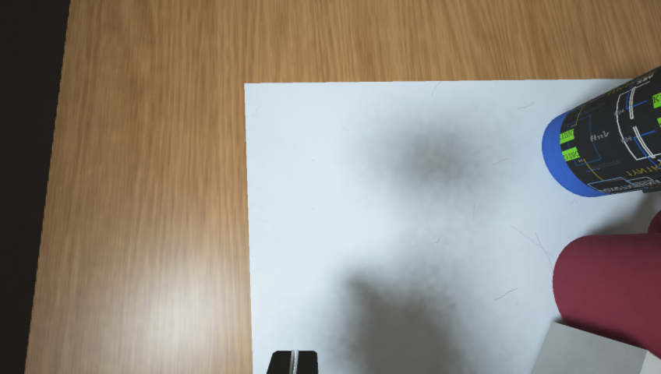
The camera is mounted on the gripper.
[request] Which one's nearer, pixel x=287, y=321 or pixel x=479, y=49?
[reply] Pixel x=287, y=321
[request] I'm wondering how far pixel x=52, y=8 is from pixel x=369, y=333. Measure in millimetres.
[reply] 539 mm
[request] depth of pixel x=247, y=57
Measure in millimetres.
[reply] 199 mm
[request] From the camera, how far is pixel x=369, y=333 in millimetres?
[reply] 174 mm
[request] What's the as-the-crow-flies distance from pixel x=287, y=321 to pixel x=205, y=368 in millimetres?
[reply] 50 mm
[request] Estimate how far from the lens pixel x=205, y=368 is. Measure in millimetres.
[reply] 161 mm
